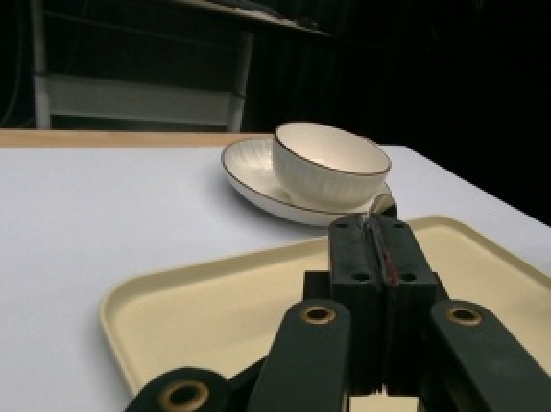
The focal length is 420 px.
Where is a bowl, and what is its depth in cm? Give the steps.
Location: (323, 173)
Endpoints: (273, 158), (384, 177)
Size in the image = √((384 - 273)² + (177 - 158)²) = 113 px
Actual size ≈ 10.1 cm
Distance from the camera = focal length · actual size / size in the image = 420 · 10.1 / 113 = 37.5 cm
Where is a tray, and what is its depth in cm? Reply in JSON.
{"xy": [192, 315], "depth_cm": 25.9}
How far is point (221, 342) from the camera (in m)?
0.25
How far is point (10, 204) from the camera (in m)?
0.31
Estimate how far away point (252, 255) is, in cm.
31.2
